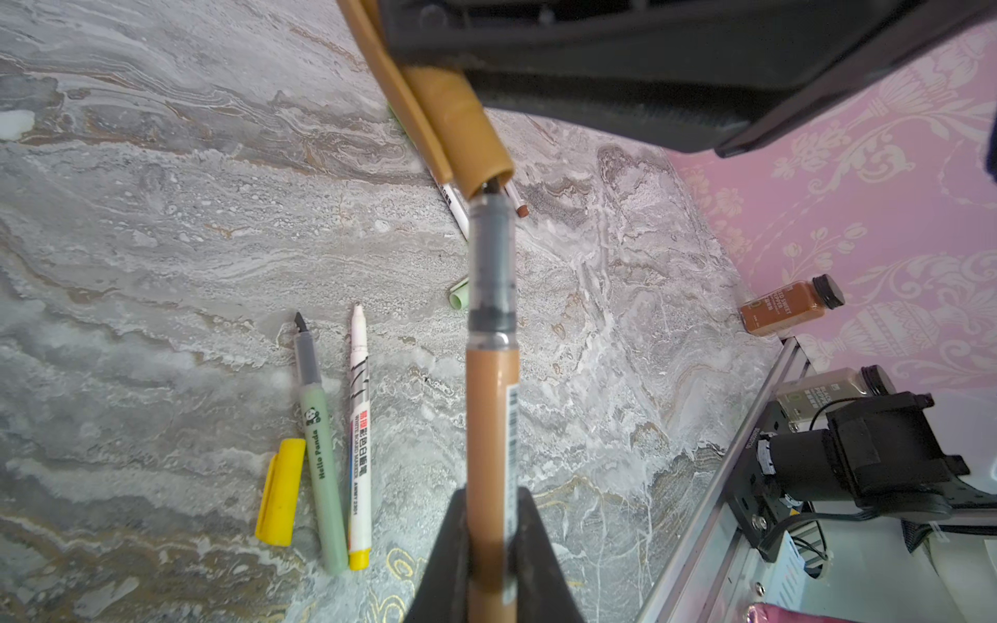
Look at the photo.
The white pen at (361, 539) stays put; to reach it, must the brown spice bottle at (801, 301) move farther from the camera or closer to it? closer
Pick the brown spice bottle as your reference: is the pale green pen at (323, 461) to the left or to the right in the frame? left
Horizontally in the photo, is the path from the brown spice bottle to the yellow cap at (275, 522) to the right or to the left? left
Could you check if the white pen at (361, 539) is to the left or right of the brown spice bottle in this image? left
